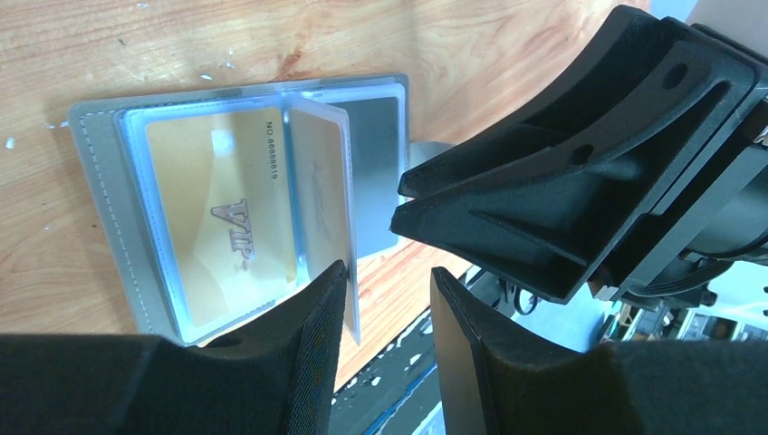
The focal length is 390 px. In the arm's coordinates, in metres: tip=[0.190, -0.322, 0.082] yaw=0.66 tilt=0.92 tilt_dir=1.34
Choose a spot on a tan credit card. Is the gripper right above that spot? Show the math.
Tan credit card: pixel (216, 153)
Spot straight below the gripper: (319, 236)
Gap right in the picture: about -0.037 m
Gap up in the picture: about 0.041 m
Picture right, in the arm's axes = (cos(yaw), sin(yaw)) = (cos(0.66), sin(0.66)) = (0.790, 0.613)
Picture up, in the arm's axes = (-sin(yaw), cos(yaw)) = (-0.613, 0.790)
Move = gap right * picture right + gap up * picture up = -0.037 * (0.790, 0.613) + 0.041 * (-0.613, 0.790) = (-0.054, 0.010) m
Goal = tip + move = (0.190, -0.322) + (-0.054, 0.010) = (0.136, -0.312) m
Length of the move = sqrt((-0.054)^2 + 0.010^2) = 0.055 m
Lined up (within 0.02 m)? 0.055 >= 0.02, so no
